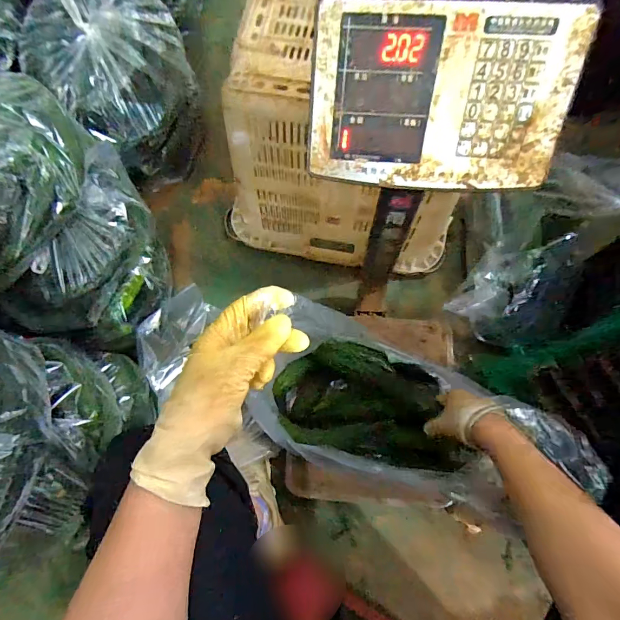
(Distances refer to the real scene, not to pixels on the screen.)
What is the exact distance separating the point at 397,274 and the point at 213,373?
0.655m

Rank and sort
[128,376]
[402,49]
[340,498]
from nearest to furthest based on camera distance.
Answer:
[402,49], [340,498], [128,376]

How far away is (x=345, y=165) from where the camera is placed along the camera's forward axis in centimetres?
44.0

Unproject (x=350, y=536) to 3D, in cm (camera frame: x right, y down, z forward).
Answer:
(7.6, 43.2, 71.0)

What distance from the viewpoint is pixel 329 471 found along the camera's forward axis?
66.5 centimetres

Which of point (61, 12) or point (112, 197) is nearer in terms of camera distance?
point (112, 197)

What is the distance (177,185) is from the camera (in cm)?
95.4

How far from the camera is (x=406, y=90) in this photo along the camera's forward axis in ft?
1.350

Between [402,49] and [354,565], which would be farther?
[354,565]

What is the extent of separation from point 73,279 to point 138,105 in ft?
1.174

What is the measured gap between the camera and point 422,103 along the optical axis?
0.414m

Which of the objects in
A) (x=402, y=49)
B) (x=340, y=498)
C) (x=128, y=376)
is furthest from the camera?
(x=128, y=376)

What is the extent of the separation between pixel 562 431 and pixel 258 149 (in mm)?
584

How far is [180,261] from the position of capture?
0.903 metres

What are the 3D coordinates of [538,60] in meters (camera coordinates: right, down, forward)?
(0.206, -0.222, 0.397)

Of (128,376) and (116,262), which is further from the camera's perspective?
(128,376)

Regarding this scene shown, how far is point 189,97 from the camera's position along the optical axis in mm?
888

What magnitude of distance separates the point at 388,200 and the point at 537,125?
0.192m

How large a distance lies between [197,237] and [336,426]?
0.530m

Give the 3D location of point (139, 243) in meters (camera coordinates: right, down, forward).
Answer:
(-0.313, -0.118, 0.724)

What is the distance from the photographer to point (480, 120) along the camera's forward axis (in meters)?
0.416

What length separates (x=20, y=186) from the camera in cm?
52.7

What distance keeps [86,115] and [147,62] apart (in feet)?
0.485
